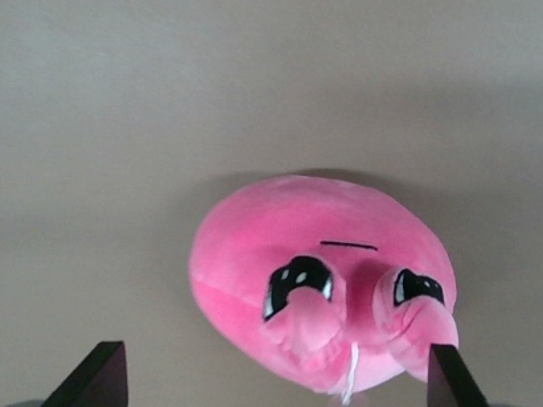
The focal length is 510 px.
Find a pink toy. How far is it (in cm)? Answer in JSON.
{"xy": [319, 274], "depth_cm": 26.3}
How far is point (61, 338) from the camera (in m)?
0.449
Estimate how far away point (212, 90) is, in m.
0.410
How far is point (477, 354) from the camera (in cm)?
46.3
